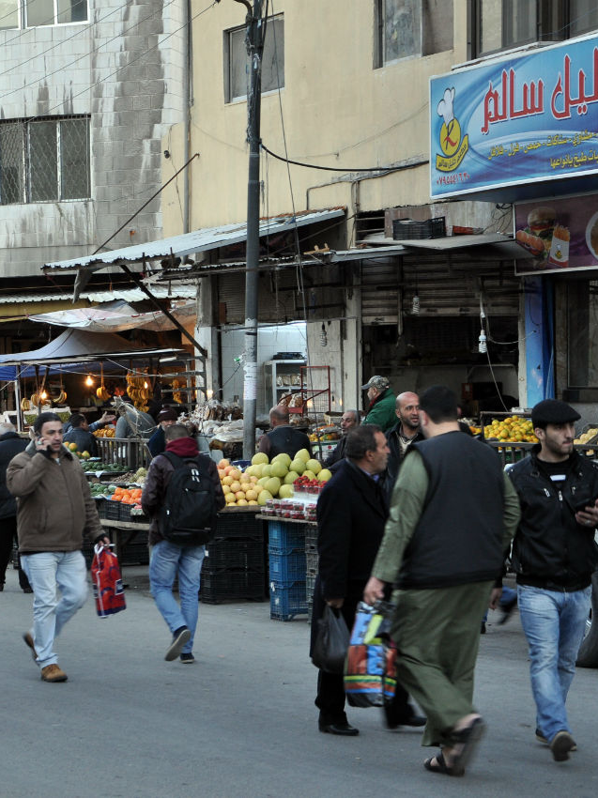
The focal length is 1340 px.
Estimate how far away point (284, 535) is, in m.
11.719
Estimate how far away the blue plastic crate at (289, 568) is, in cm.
1167.2
